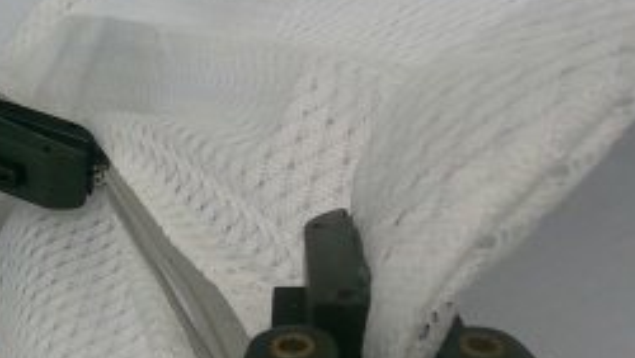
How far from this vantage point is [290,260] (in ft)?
0.528

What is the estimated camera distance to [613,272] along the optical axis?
0.427 ft

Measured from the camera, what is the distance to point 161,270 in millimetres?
180

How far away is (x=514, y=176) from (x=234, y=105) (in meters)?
0.145

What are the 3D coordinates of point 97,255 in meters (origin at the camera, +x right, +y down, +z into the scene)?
(-0.080, 0.028, 0.196)

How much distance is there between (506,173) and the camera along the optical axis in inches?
3.46

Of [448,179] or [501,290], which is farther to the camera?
[501,290]

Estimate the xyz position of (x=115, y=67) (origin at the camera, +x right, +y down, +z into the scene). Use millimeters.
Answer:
(-101, -56, 279)

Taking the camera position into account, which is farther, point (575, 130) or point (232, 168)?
point (232, 168)

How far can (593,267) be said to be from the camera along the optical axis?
0.133 meters

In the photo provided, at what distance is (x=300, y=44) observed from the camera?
211mm

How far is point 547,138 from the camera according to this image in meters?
0.089

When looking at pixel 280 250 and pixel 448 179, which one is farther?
pixel 280 250

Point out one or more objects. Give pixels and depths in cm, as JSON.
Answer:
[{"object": "zipper", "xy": [161, 270], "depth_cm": 18.0}]

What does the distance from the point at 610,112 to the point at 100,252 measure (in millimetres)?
168

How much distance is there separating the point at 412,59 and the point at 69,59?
208 mm

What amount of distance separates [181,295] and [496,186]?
0.380 feet

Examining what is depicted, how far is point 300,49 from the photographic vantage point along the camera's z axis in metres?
0.205
